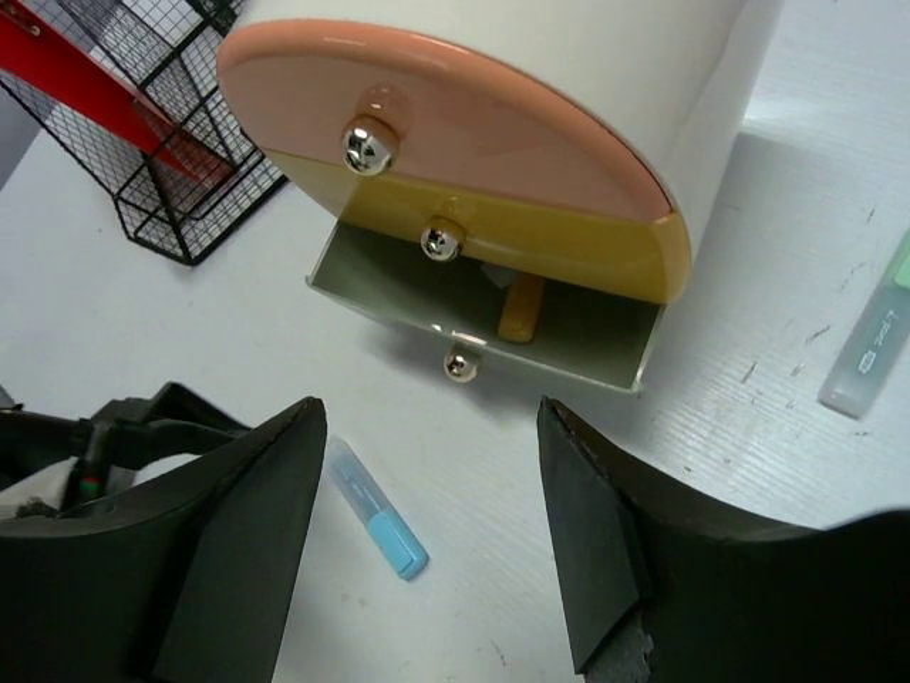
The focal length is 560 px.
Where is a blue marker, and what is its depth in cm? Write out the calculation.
Location: (377, 508)
Edge pixels: (358, 516), (386, 496)
Size in the image = √((386 − 358)² + (516 − 496)²) = 34 px
Actual size ≈ 2.5 cm
Distance from the camera = focal length × actual size ÷ size in the image = 560 × 2.5 ÷ 34 = 41.2 cm
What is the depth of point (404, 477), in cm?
40.0
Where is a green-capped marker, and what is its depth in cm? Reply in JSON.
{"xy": [870, 342], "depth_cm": 30.4}
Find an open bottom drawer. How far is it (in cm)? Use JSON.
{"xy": [491, 327], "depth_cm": 37.6}
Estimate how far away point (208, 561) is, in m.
0.080
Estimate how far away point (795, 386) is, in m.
0.321
